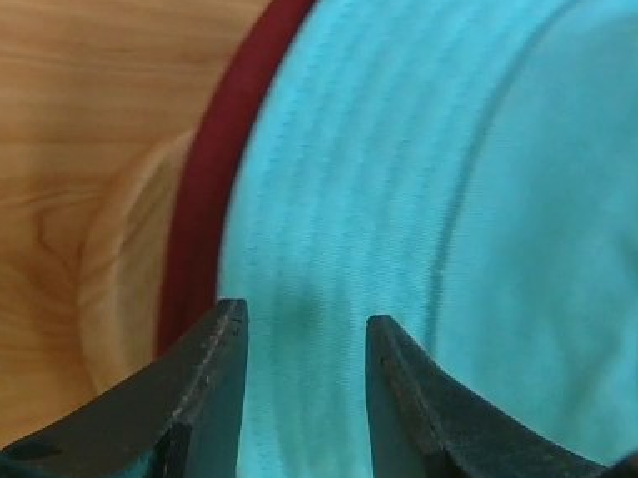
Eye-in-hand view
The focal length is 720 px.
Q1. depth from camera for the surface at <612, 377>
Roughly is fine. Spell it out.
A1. fifteen centimetres

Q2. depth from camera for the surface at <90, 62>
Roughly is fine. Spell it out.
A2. twenty-eight centimetres

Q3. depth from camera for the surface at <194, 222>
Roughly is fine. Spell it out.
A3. eighteen centimetres

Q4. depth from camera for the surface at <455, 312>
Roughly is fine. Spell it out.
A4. sixteen centimetres

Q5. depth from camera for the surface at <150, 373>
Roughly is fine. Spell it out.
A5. ten centimetres

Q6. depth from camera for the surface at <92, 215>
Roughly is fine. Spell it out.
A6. twenty-seven centimetres

